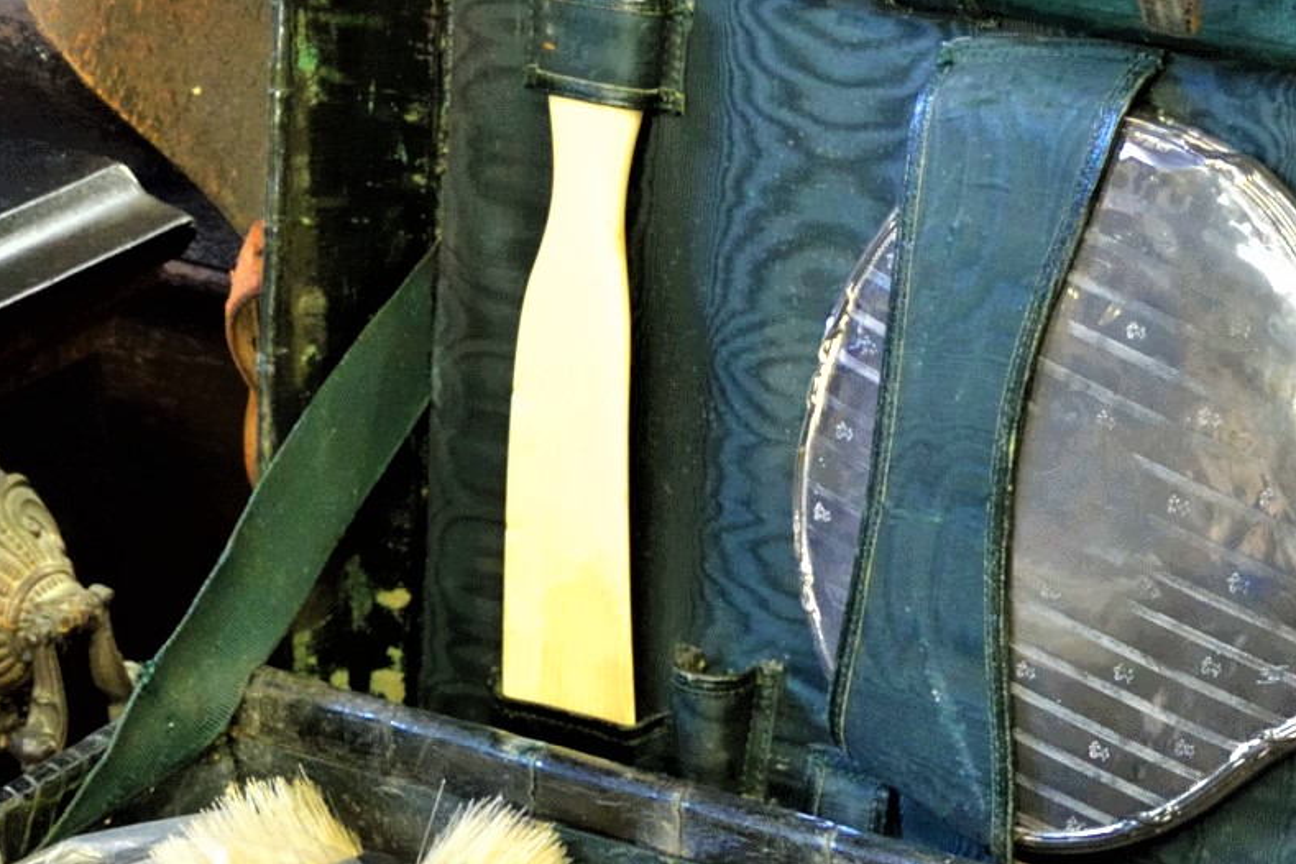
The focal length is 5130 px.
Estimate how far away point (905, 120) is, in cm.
95.7
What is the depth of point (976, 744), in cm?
98.3
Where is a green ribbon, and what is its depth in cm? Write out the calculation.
Position in the image: (266, 559)
Edge pixels: (68, 835), (427, 261)
Apparent size = sqrt((427 - 68)**2 + (835 - 261)**2) = 677 px
Physical size ~ 13.3 cm
Distance from the camera = focal length * physical size / apparent size = 5130 * 13.3 / 677 = 100.8 cm
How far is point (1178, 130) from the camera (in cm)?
92.6
